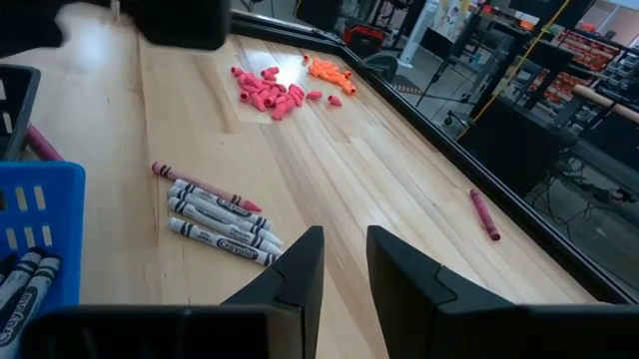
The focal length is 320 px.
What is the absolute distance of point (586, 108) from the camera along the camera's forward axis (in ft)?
7.363

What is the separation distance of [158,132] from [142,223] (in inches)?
4.51

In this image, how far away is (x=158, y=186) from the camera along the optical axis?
244mm

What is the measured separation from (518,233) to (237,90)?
0.385 metres

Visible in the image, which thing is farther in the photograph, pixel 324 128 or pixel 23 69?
pixel 324 128

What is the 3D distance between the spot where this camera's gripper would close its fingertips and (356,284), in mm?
139

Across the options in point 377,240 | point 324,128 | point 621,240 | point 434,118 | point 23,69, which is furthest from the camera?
point 434,118

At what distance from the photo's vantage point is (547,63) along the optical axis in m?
2.404

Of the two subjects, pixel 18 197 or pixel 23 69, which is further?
pixel 23 69

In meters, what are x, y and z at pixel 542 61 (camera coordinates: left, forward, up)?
(-1.708, 2.426, 0.912)

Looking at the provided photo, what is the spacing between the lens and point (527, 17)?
8.708 feet

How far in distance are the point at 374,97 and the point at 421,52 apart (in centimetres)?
435.8

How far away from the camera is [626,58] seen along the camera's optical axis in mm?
2511

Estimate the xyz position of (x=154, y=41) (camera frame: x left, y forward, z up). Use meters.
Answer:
(0.069, 0.134, 0.059)

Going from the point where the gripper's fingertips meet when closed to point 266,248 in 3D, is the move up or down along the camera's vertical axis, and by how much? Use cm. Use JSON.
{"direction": "down", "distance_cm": 2.9}

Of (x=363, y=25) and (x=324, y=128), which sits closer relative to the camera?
(x=324, y=128)

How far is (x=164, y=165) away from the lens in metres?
0.255

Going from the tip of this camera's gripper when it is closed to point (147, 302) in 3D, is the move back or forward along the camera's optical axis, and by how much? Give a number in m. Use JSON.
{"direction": "forward", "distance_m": 0.067}

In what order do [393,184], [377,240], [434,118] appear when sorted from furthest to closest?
1. [434,118]
2. [393,184]
3. [377,240]

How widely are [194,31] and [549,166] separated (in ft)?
8.226

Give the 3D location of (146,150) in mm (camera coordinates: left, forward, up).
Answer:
(146, 273, 26)

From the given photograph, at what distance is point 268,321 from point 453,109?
3.948 m

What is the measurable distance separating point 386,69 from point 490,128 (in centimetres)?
193.5

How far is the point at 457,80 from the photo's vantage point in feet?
12.980

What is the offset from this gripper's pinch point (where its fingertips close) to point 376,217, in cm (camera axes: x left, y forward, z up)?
(-4.5, 19.6, -1.6)

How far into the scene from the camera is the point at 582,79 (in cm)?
241.6

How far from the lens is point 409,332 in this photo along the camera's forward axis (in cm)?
7.3
